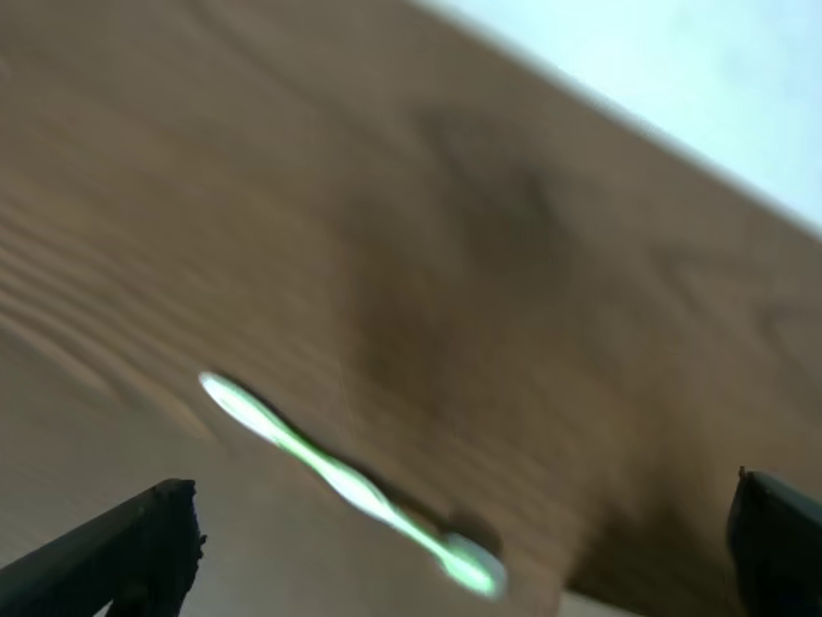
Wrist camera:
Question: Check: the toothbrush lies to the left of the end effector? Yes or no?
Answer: no

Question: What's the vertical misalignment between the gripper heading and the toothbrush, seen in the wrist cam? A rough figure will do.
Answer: Relative to where the jaws point in the wrist view, the toothbrush is 17 centimetres down.

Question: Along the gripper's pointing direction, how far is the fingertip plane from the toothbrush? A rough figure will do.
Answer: The remaining forward travel before the fingers are even with the toothbrush is 13 centimetres.

